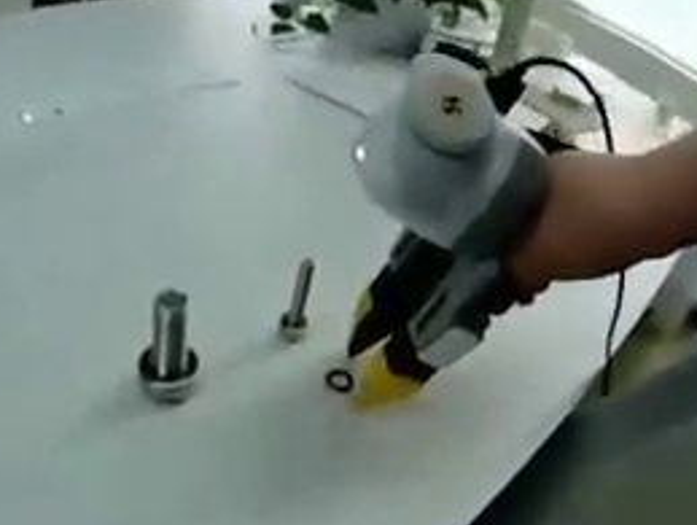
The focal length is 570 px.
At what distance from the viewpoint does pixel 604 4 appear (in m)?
2.304

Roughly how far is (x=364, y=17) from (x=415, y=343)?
829mm

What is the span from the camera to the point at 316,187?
1.811 feet

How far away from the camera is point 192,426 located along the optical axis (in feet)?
0.989

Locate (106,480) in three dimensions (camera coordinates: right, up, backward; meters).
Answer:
(-0.123, -0.111, -0.258)

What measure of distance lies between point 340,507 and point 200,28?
0.919m

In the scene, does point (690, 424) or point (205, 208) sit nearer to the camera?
point (690, 424)

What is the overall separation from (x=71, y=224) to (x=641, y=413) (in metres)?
0.451

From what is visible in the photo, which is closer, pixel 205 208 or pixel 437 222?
pixel 437 222

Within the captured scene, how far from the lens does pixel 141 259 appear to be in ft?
1.325

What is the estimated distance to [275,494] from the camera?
11.10 inches

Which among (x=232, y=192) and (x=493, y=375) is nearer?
(x=493, y=375)

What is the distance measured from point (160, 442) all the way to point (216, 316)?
0.359ft

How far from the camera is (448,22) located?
114.9 cm

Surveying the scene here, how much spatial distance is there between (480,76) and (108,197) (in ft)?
1.146

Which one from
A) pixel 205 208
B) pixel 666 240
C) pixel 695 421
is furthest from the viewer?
pixel 205 208

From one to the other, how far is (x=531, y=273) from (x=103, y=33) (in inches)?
34.39

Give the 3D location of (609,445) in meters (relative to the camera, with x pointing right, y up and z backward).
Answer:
(0.185, -0.113, -0.349)

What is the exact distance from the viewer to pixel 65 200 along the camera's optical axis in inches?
17.48

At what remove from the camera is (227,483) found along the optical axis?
279 mm

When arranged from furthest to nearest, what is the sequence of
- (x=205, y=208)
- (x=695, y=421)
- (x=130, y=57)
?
1. (x=130, y=57)
2. (x=205, y=208)
3. (x=695, y=421)

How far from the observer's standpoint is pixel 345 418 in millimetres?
335

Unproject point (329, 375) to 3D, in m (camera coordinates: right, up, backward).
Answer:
(-0.011, -0.071, -0.359)
